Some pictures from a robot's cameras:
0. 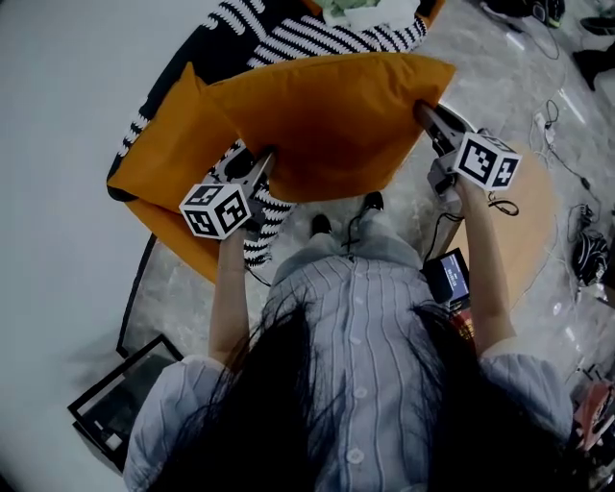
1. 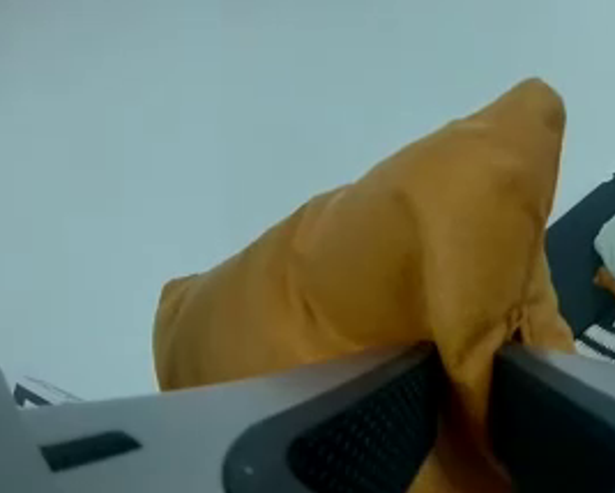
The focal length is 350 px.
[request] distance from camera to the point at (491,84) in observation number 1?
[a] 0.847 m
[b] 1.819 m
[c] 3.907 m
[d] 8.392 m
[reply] a
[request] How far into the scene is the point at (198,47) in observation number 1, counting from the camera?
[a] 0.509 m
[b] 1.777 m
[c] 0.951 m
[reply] c
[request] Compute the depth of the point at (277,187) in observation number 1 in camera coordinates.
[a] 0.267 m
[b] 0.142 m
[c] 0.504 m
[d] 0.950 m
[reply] d
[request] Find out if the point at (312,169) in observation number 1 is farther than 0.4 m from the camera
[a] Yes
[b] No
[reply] a
